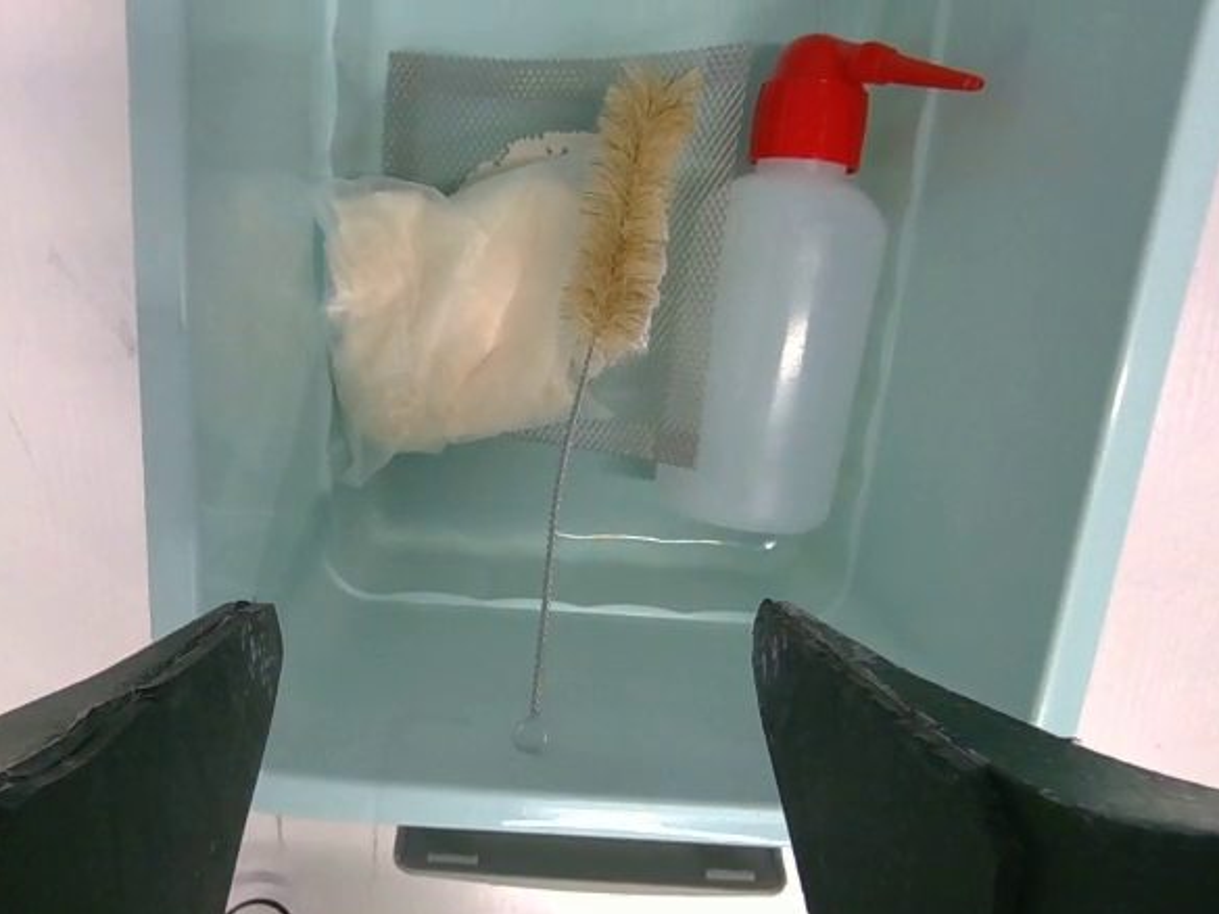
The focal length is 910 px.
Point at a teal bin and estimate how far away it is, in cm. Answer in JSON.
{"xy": [1034, 178], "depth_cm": 21.5}
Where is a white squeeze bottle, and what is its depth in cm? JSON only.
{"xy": [800, 259], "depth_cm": 27.2}
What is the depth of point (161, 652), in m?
0.12
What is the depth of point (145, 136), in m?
0.17
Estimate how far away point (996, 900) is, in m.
0.07
